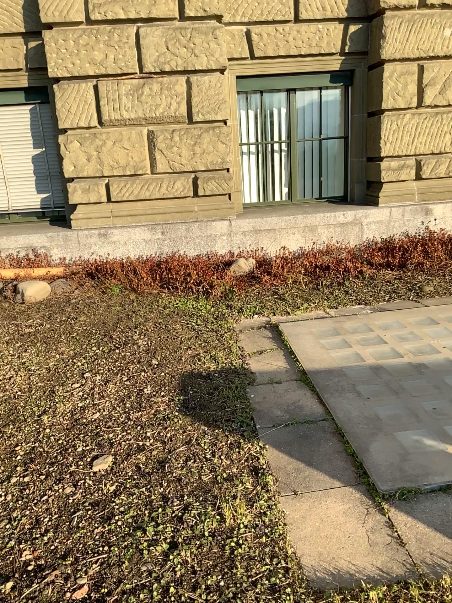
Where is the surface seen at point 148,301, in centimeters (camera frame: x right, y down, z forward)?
(-72, 6, 468)

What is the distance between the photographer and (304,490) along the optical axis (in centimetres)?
209

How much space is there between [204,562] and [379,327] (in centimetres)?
243

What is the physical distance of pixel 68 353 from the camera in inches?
141

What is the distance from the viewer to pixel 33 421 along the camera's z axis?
2688mm

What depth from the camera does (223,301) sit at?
4.61 metres

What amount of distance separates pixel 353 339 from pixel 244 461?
156 centimetres

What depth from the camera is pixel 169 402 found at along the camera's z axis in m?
2.84

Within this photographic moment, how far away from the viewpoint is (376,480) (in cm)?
208

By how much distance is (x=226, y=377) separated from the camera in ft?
10.4

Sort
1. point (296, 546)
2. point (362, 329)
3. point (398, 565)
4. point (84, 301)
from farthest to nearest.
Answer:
1. point (84, 301)
2. point (362, 329)
3. point (296, 546)
4. point (398, 565)

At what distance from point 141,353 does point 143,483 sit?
1.47 m

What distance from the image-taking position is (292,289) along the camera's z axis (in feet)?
15.9

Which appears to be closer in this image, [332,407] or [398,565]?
[398,565]

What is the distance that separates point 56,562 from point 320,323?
2674 millimetres

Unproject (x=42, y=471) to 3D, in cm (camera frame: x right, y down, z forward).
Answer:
(-82, 79, 225)

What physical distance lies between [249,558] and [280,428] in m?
0.85

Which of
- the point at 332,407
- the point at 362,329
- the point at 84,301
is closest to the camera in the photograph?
the point at 332,407

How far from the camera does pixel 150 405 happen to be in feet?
9.23

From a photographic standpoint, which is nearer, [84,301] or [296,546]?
[296,546]

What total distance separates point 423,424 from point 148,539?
1.42 meters

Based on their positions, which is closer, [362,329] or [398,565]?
[398,565]

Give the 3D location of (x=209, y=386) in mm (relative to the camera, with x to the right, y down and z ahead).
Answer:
(-94, 554, 3031)
